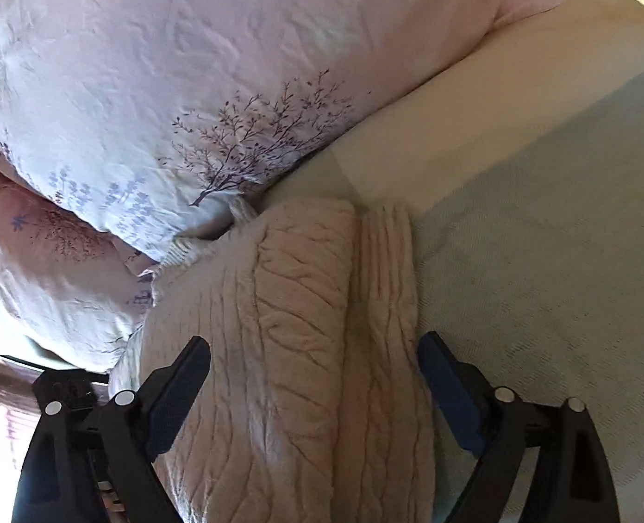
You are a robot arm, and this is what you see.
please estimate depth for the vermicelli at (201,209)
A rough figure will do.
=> I'd need a view that shows the vermicelli, and this one doesn't.
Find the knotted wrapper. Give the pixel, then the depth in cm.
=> I'd need a view that shows the knotted wrapper, and this one doesn't.
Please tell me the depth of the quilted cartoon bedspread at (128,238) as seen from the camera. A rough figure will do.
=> I can't find the quilted cartoon bedspread in this picture.
Locate the bedspread with one point.
=> (547,246)
